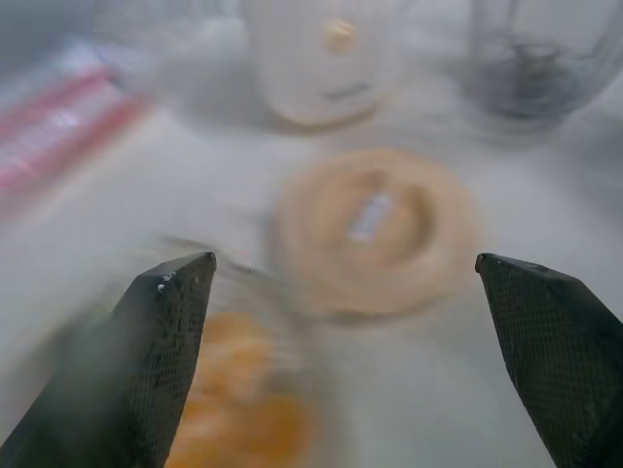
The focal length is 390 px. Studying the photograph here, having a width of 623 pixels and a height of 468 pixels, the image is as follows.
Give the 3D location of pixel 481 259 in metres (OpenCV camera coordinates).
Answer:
(0.044, 0.006, 0.096)

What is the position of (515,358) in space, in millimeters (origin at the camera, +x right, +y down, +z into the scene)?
(45, 27, 83)

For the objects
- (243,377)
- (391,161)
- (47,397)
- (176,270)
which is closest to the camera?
(47,397)

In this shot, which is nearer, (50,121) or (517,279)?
(517,279)

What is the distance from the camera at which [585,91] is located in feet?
0.972

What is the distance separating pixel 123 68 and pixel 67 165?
0.390 ft

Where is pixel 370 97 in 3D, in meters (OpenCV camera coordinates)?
(0.053, -0.120, 0.331)

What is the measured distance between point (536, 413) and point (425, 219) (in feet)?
0.668

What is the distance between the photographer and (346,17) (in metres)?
0.273

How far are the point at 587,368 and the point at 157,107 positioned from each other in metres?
0.446

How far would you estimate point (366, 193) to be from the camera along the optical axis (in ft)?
0.944

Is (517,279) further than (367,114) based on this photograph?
No

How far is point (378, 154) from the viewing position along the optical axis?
1.025 feet

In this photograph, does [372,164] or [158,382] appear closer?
[158,382]

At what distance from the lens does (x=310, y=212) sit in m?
0.289

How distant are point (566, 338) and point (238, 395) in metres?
0.177

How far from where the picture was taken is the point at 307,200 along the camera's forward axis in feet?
0.972

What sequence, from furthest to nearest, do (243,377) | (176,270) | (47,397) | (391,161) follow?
(391,161) → (243,377) → (176,270) → (47,397)

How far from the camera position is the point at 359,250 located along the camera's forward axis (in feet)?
0.850

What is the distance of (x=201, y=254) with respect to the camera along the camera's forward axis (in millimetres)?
93

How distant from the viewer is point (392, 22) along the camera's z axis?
298 millimetres
